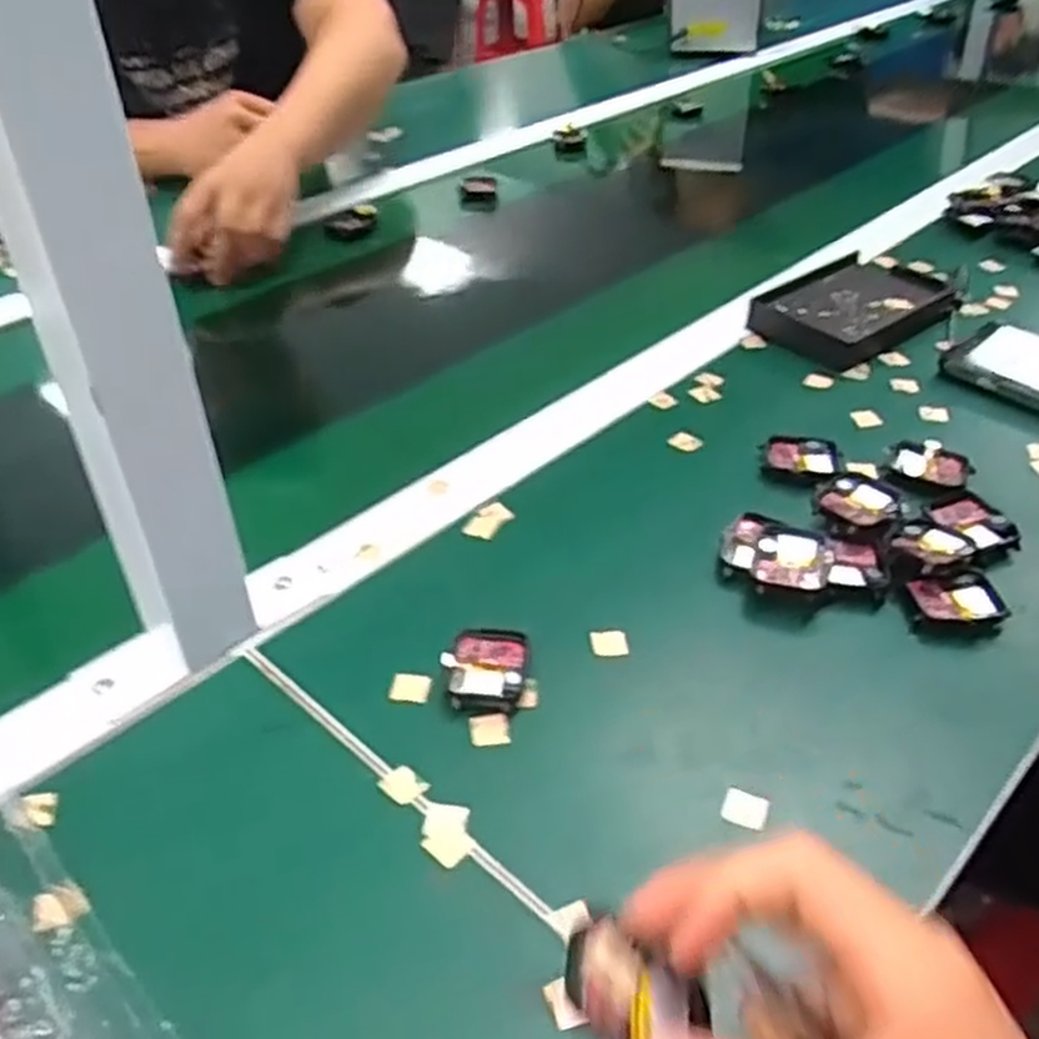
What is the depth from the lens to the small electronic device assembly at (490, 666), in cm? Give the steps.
Edge pixels: (439, 662), (529, 662)
True span across the view: about 4.1 cm
Span in pixels = 529 - 439 = 90 px
Focal length: about 960 px
Depth = focal length * true span / span in pixels = 960 * 4.1 / 90 = 43.7 cm
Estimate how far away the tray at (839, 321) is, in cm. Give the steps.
Edge pixels: (747, 327), (957, 295)
True span across the view: about 15.9 cm
Span in pixels = sqrt((957 - 747)^2 + (327 - 295)^2) = 212 px
Depth = focal length * true span / span in pixels = 960 * 15.9 / 212 = 72.0 cm
